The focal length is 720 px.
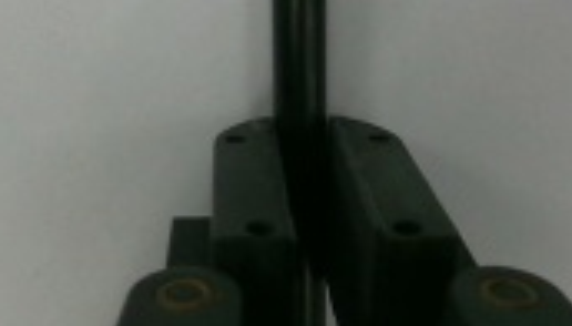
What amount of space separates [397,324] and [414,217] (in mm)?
11

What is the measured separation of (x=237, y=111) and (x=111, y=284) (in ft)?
0.12

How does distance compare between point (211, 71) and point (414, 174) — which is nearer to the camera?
point (414, 174)

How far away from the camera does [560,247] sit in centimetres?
11.7

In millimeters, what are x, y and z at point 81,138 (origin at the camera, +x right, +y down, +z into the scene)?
(-31, -4, 107)

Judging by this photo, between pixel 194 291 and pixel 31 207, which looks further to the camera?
pixel 31 207

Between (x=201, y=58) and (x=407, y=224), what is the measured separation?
1.72 inches

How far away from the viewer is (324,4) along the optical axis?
101mm

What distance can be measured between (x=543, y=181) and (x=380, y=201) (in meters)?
0.04

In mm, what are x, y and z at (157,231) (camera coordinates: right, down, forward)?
(-20, 11, 112)

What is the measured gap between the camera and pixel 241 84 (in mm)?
103

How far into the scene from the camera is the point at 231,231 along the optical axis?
7.4cm

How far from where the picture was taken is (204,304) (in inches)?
2.65

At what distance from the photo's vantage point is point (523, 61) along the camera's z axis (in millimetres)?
107

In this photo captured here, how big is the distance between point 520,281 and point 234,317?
28 millimetres

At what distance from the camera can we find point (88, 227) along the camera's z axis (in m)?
0.11

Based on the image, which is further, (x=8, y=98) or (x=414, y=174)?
(x=8, y=98)

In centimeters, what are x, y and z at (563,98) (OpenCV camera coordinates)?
(4.1, -1.0, 10.9)

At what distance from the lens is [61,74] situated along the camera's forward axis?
0.10 m

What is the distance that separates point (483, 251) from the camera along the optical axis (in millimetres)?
115

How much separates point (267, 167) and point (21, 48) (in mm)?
44
